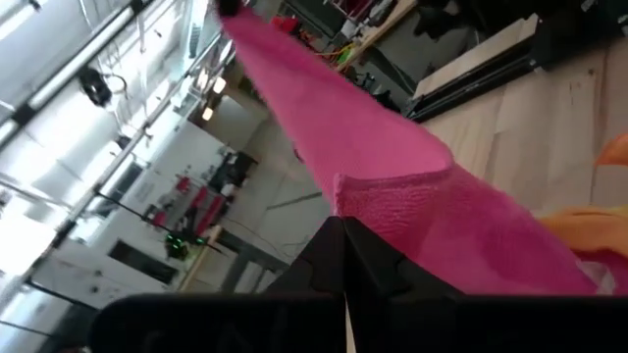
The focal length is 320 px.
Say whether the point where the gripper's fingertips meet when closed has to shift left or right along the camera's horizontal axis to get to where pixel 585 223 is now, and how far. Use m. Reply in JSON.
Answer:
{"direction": "right", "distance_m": 0.198}

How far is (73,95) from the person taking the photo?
3635mm

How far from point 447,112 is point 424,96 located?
10.4 cm

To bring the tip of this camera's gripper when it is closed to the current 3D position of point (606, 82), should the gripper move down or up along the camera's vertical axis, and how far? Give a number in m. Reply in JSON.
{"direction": "up", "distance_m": 0.140}

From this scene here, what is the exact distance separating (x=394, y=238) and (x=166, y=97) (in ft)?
17.549

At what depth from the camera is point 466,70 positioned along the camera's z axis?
0.694 meters

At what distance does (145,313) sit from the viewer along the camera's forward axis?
3.4cm

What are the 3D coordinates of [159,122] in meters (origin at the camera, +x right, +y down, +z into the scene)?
(-2.296, -0.842, 4.636)

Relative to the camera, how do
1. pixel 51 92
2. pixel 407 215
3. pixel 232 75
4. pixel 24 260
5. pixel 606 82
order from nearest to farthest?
pixel 407 215
pixel 606 82
pixel 51 92
pixel 24 260
pixel 232 75

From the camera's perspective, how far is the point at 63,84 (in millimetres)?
2316

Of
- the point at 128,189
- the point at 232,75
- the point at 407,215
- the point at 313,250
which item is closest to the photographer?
the point at 313,250

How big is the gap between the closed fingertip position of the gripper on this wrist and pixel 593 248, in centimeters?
23.2

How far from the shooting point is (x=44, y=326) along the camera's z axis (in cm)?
326.4

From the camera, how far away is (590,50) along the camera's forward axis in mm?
444

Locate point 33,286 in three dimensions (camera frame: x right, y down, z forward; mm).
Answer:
(-2984, 1137, 3325)

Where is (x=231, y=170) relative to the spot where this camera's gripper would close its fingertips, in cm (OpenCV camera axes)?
(-129.0, -15.9, 468.4)

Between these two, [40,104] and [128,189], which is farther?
[128,189]

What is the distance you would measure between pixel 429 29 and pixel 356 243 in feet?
8.980

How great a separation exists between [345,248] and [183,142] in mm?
5041

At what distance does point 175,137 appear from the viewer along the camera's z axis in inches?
183.72

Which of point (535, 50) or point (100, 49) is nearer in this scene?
point (535, 50)

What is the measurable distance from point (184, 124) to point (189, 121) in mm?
87

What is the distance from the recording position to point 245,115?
15.959ft

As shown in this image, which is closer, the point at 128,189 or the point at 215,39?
the point at 128,189

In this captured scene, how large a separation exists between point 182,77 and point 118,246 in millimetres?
2632

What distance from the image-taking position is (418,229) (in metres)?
0.136

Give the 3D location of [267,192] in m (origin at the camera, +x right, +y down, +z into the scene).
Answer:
(-0.702, 0.192, 4.608)
